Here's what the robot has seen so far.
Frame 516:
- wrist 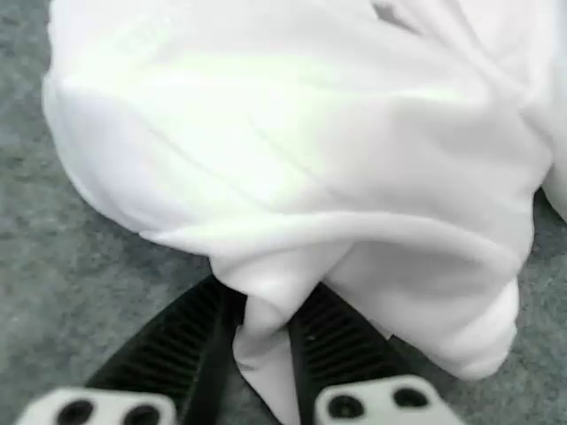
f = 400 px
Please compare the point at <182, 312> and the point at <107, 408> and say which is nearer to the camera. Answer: The point at <107, 408>
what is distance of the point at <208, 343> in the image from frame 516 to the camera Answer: 9.5 centimeters
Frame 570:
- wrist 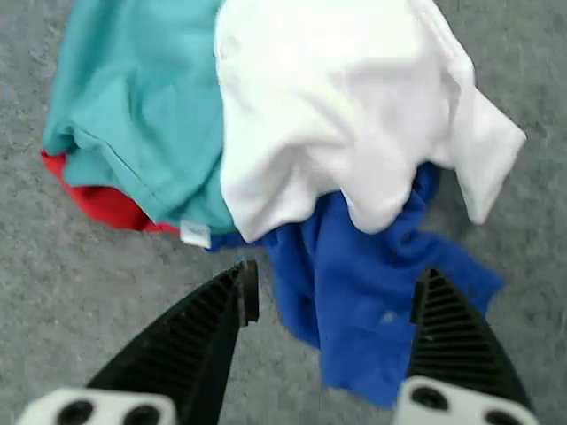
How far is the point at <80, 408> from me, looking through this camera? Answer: 7.3 centimeters
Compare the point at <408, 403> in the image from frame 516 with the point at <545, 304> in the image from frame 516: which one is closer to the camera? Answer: The point at <408, 403> in the image from frame 516
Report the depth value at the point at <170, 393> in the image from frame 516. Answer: 8.1 centimeters
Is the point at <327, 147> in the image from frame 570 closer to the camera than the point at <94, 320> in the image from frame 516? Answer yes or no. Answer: No
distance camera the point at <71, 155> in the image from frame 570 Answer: 23.7 centimeters
